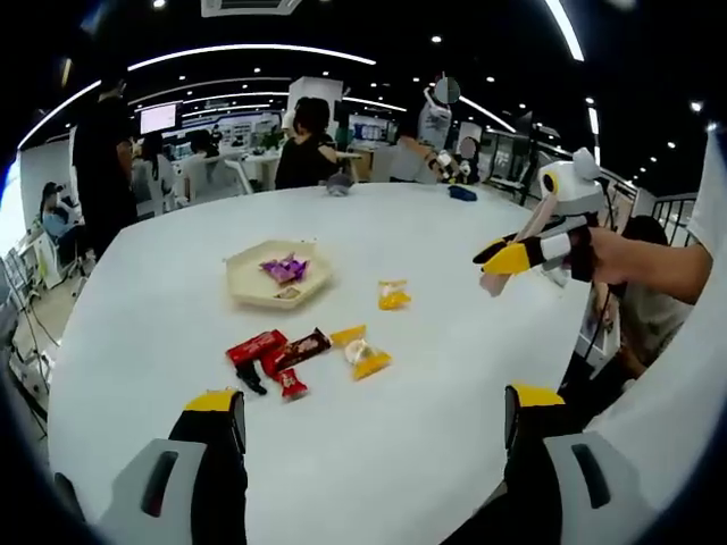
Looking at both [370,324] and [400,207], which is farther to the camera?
[400,207]

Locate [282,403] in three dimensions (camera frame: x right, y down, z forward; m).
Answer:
(-0.100, 0.142, 0.235)

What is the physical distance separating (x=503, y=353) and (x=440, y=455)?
0.661 ft

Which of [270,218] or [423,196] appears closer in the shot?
[270,218]

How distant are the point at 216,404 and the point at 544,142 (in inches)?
259.35

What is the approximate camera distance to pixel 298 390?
0.792 ft

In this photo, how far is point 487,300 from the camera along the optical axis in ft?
1.468

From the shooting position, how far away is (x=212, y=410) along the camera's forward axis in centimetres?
7.1

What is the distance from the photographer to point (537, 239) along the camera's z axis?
0.640ft

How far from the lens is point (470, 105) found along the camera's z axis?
4.228 metres

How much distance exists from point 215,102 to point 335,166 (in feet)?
19.571

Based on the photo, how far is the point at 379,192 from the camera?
3.597ft

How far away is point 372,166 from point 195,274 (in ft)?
15.493

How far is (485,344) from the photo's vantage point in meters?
0.344

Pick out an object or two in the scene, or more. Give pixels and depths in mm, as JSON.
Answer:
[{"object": "red wrapper", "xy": [255, 346], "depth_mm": 280}, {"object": "purple wrapped candy", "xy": [283, 268], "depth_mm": 428}, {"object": "dark red-brown bar", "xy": [300, 348], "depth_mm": 293}, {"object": "yellow-ended candy", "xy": [361, 352], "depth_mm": 296}, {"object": "big white table", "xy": [375, 454], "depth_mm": 199}, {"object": "shallow cream tray", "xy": [243, 276], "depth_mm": 418}]

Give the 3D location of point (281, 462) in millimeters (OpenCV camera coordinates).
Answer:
(-89, 183, 176)

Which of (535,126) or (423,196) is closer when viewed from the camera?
(423,196)

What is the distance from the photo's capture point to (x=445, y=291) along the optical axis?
459 millimetres
